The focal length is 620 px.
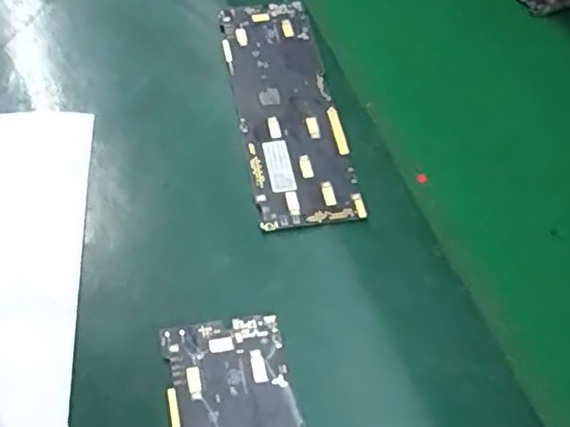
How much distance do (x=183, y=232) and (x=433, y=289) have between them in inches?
3.89

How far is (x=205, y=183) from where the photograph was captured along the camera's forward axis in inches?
10.60

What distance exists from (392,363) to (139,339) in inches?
3.62

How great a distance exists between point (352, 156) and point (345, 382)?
0.095 m

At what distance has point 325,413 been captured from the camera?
23.3cm

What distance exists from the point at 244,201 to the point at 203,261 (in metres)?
0.032

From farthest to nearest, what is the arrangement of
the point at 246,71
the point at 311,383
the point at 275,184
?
the point at 246,71
the point at 275,184
the point at 311,383

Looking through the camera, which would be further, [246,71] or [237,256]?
[246,71]

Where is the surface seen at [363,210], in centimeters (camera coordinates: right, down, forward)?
(3.1, -0.2, 26.8)

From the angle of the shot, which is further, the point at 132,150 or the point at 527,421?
the point at 132,150

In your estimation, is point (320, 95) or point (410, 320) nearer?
point (410, 320)

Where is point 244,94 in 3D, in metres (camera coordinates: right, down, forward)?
(-0.019, -0.056, 0.290)

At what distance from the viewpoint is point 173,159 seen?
0.272 meters

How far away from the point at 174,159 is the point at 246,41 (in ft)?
0.252

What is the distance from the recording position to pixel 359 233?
0.265 meters

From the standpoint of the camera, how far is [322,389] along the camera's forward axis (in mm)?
237

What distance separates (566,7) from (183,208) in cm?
24.5

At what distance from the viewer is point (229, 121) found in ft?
0.928

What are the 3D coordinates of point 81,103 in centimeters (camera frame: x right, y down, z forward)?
(-9.6, -5.2, 27.9)

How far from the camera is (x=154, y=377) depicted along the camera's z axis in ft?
0.752

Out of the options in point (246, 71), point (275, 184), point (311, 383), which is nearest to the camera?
point (311, 383)

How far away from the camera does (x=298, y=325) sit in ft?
0.805

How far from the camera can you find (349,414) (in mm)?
233
